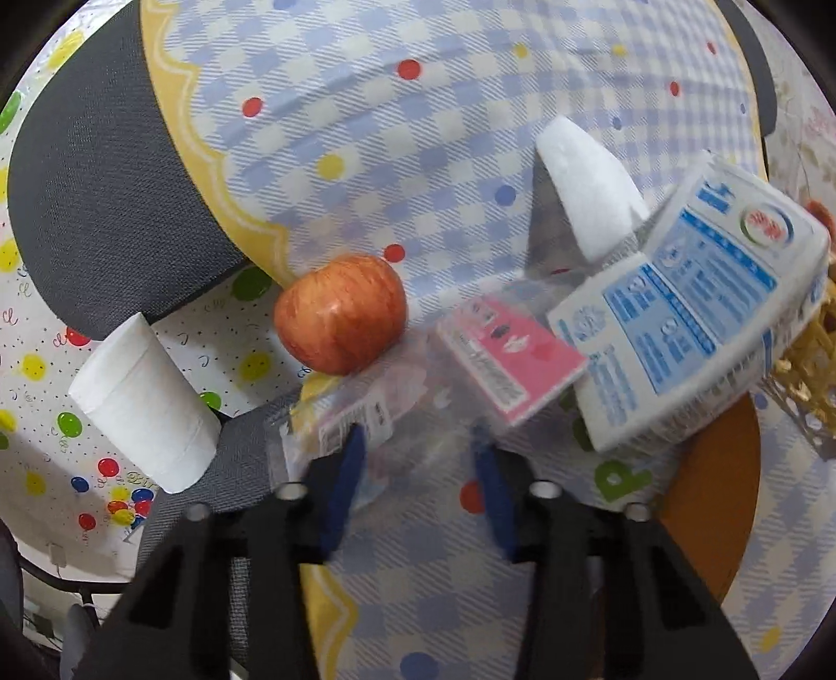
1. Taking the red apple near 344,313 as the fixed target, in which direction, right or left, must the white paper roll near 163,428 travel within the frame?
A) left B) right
B) right
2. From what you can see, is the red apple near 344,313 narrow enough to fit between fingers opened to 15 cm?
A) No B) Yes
B) Yes
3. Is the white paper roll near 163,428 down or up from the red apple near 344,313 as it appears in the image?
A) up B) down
B) down
